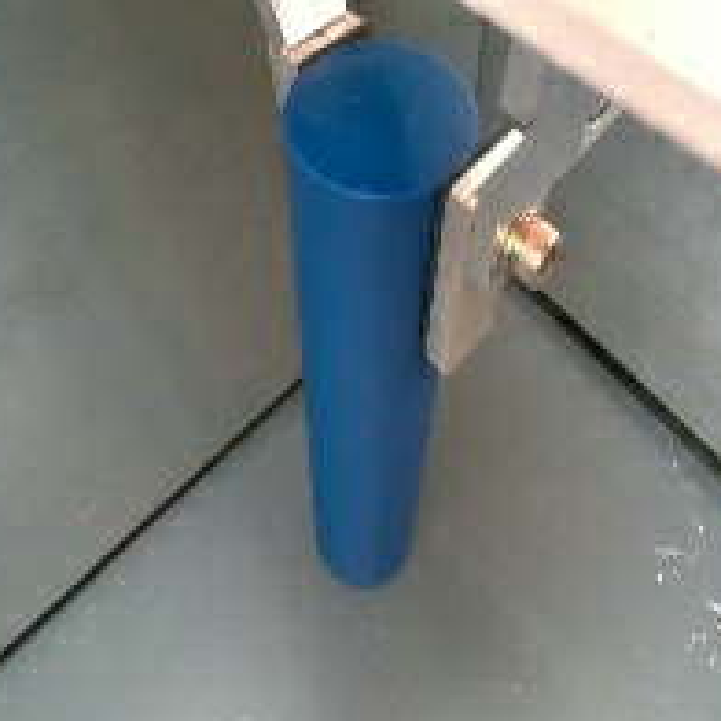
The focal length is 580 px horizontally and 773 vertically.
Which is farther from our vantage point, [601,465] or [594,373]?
[594,373]

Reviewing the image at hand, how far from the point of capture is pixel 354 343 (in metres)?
0.148

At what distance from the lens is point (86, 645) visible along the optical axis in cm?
21.5

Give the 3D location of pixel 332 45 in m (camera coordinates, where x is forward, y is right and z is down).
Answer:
(0.140, -0.007, -0.057)

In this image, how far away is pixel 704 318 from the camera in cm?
25.1

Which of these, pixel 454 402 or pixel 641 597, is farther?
pixel 454 402

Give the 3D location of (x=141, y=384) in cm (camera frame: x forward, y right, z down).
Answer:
(22.6, -8.7, 0.7)

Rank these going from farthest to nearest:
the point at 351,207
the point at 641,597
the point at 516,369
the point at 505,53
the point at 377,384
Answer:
the point at 505,53 > the point at 516,369 > the point at 641,597 > the point at 377,384 > the point at 351,207

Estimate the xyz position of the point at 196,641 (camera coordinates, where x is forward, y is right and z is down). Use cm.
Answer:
(21.6, -6.3, 8.1)

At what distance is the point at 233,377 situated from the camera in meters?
0.247

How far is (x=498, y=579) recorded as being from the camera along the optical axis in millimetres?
230

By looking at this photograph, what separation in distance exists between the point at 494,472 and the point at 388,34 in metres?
0.162

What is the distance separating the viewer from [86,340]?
215 millimetres

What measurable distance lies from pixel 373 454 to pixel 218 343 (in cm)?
9.7

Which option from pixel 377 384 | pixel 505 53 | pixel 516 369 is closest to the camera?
pixel 377 384

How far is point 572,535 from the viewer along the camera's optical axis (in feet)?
0.784

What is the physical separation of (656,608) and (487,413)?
0.090 metres

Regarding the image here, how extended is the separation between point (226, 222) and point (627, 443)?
0.626ft

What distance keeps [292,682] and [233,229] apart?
0.452 feet

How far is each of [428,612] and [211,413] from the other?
0.354 feet

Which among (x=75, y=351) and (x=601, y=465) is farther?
(x=601, y=465)

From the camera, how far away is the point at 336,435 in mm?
173

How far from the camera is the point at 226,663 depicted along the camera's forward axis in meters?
0.213
